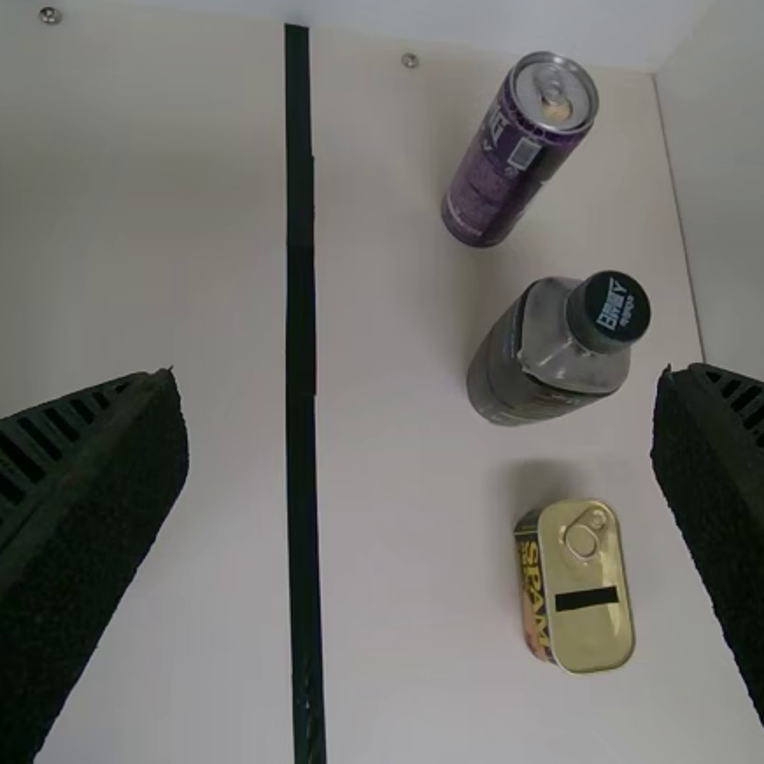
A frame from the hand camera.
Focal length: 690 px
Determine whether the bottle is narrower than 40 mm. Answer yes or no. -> No.
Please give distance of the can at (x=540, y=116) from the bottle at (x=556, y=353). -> About 133 mm.
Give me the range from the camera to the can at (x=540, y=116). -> About 384 mm.
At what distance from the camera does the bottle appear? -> About 363 mm.
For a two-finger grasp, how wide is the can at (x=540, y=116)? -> About 52 mm.
